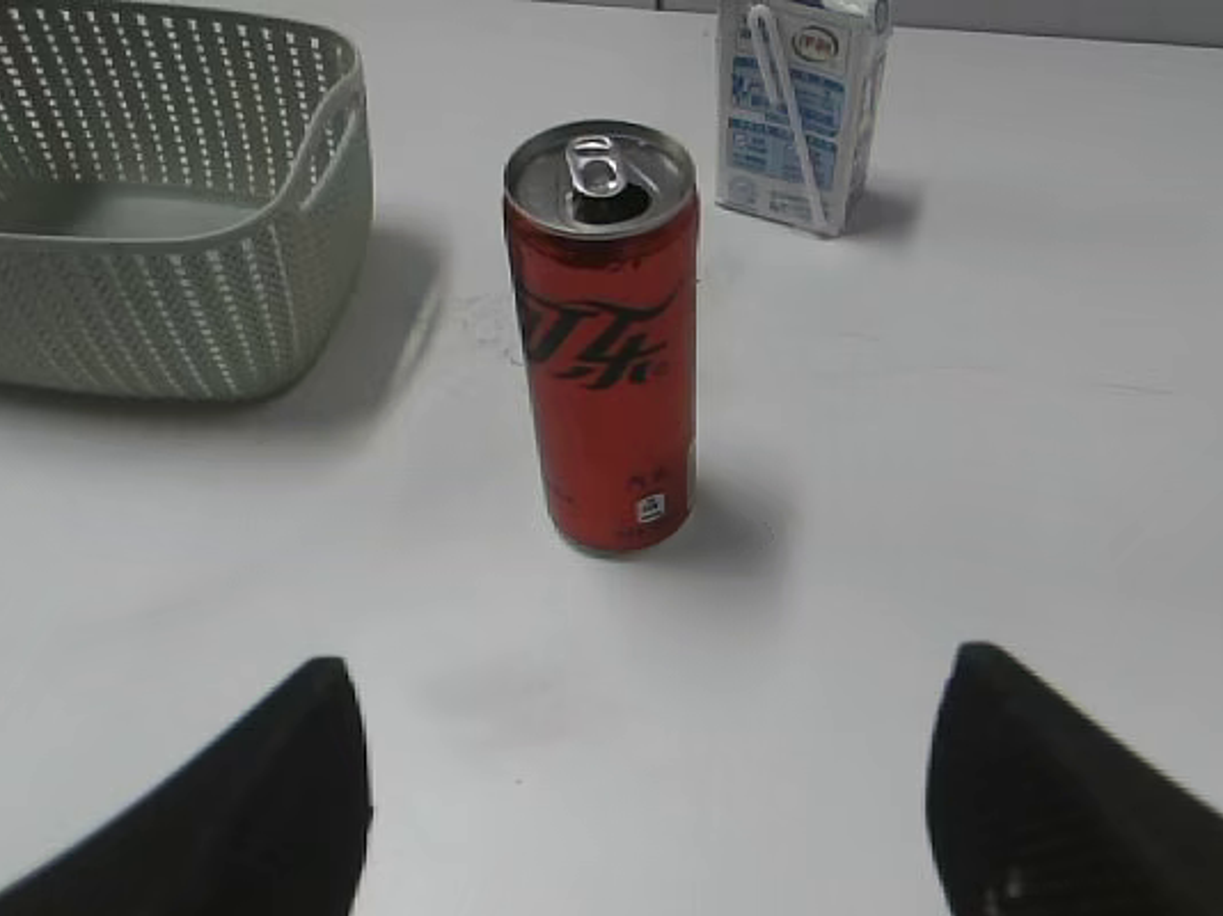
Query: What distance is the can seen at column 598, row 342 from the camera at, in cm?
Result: around 34.4 cm
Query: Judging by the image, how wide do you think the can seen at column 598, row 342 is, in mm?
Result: around 56 mm
